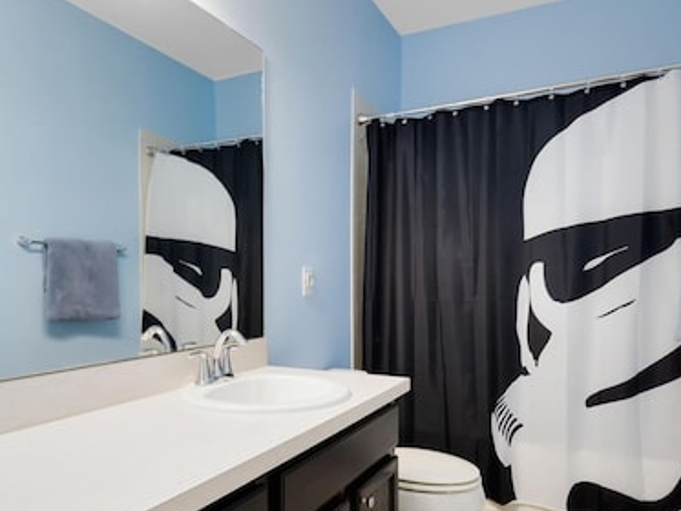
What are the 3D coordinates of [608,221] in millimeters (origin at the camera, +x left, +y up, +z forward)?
(-1080, 132, 2222)

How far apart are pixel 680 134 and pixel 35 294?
2275 millimetres

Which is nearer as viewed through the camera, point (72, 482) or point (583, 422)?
point (72, 482)

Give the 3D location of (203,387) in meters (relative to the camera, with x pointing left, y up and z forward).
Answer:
(0.39, -0.38, 1.45)

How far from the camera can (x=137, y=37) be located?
1436mm

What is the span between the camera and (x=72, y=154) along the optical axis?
123cm

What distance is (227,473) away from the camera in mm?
851

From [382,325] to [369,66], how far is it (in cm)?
129

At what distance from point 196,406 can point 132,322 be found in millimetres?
301

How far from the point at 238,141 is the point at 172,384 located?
82 cm

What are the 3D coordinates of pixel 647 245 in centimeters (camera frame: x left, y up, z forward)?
(-120, 3, 216)

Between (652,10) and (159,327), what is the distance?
2.62 metres

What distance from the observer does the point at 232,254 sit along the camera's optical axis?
174 centimetres

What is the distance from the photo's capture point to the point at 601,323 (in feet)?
7.28

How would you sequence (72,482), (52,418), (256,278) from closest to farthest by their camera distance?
(72,482) → (52,418) → (256,278)

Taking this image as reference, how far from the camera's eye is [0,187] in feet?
3.46

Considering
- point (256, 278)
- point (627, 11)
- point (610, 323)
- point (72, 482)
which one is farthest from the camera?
point (627, 11)

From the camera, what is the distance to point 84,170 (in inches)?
49.6

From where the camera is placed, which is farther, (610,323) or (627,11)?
(627,11)

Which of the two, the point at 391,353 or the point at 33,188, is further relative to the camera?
the point at 391,353

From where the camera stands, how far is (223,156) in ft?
5.64

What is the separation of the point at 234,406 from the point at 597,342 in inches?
64.7

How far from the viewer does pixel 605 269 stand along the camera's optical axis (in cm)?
222
